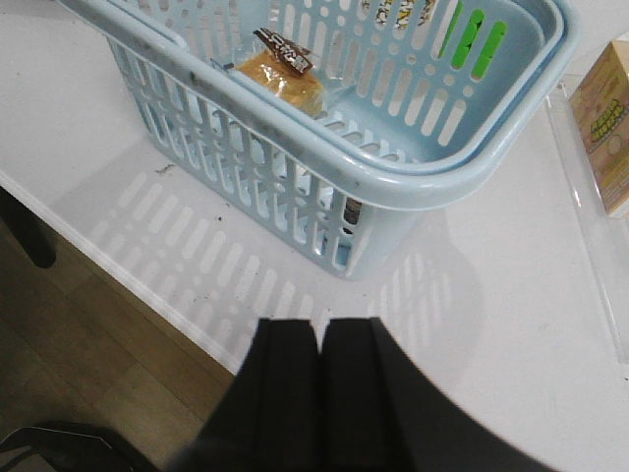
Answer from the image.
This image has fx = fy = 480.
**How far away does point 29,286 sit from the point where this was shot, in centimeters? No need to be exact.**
Close to 125 centimeters.

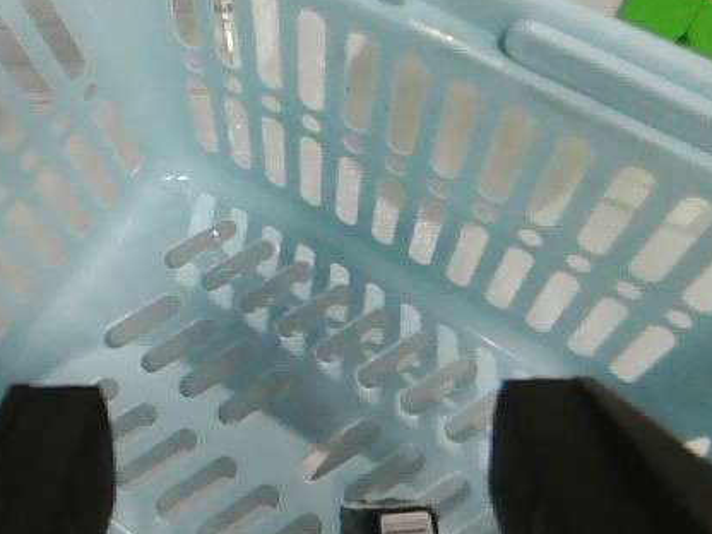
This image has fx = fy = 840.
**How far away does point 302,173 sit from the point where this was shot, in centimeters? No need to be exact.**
Close to 37 centimeters.

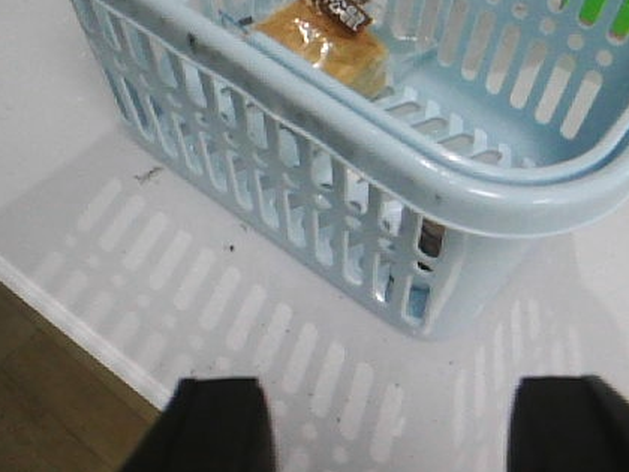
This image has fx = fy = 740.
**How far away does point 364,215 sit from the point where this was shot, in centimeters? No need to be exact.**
Close to 32 centimeters.

